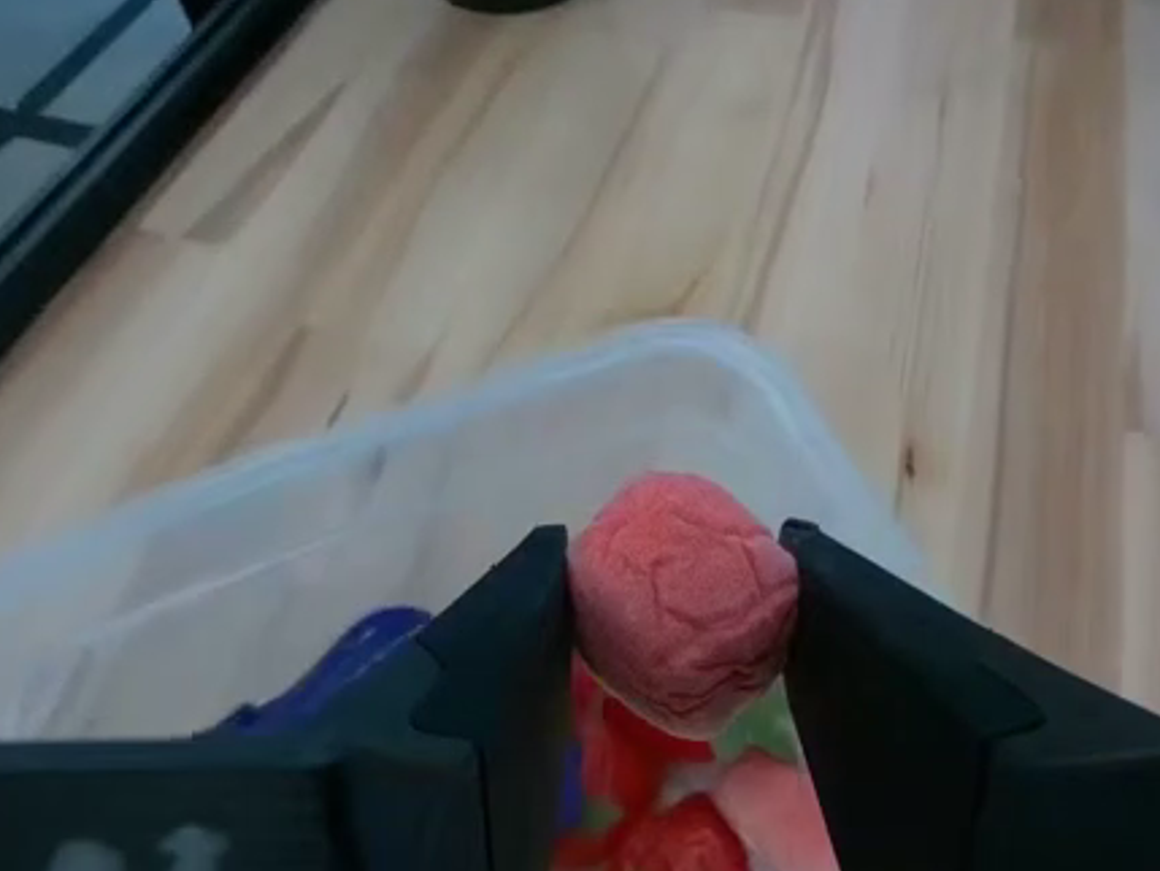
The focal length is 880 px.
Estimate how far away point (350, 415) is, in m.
0.282
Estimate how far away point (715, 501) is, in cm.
9.5
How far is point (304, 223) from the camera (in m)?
0.335
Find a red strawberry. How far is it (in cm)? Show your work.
Location: (680, 853)
Edges: (623, 842), (739, 842)
Size in pixels = 739 − 623 = 116 px
Real size ≈ 2.4 cm
Depth = focal length × real size / size in pixels = 880 × 2.4 / 116 = 18.2 cm
